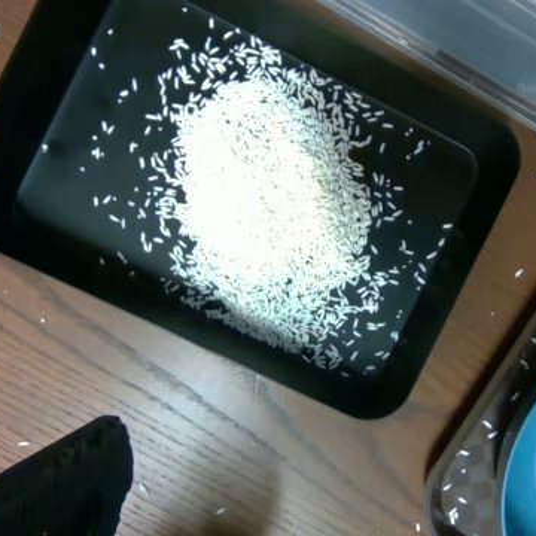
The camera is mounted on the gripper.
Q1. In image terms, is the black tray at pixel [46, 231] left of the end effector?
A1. yes

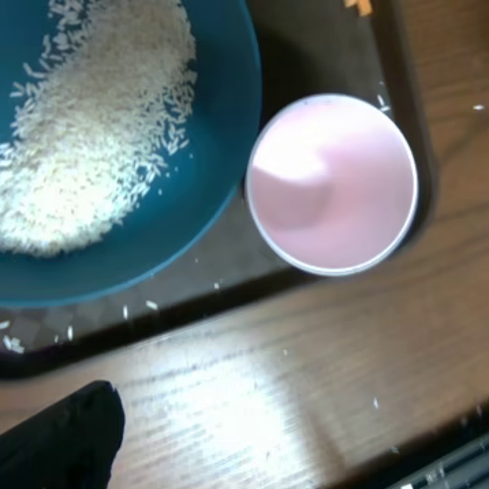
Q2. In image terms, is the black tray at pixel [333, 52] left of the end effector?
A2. no

